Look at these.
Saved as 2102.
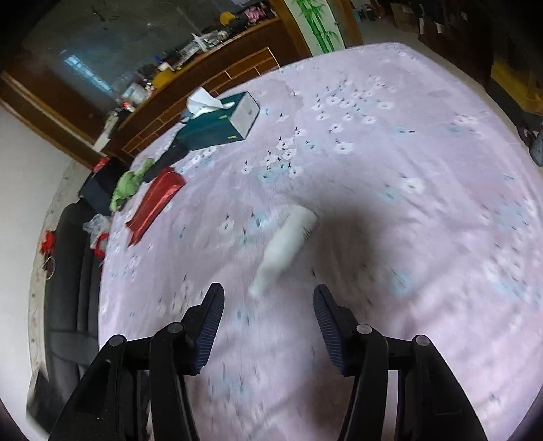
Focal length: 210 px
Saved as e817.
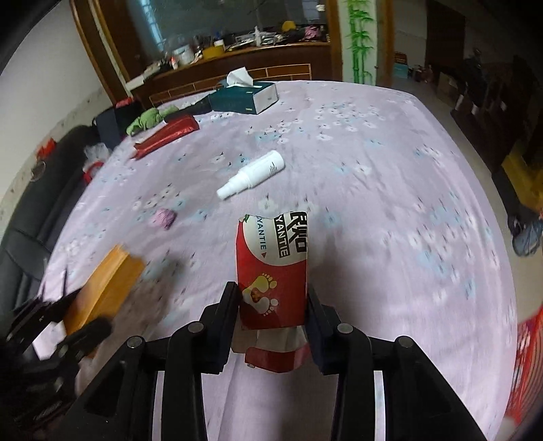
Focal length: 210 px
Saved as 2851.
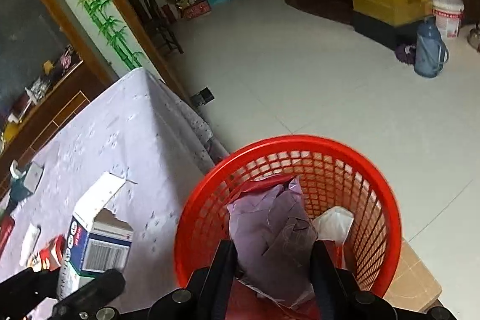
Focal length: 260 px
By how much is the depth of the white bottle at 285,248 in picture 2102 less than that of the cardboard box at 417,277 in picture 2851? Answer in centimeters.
11.3 cm
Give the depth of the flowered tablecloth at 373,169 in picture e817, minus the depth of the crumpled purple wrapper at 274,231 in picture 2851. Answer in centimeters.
15.1 cm
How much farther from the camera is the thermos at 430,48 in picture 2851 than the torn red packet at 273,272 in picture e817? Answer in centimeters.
102.5 cm
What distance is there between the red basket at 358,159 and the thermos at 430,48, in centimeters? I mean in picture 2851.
143.7 cm
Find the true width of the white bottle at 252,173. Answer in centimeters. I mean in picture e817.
3.0 cm
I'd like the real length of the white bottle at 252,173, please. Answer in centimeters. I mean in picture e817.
10.0 cm
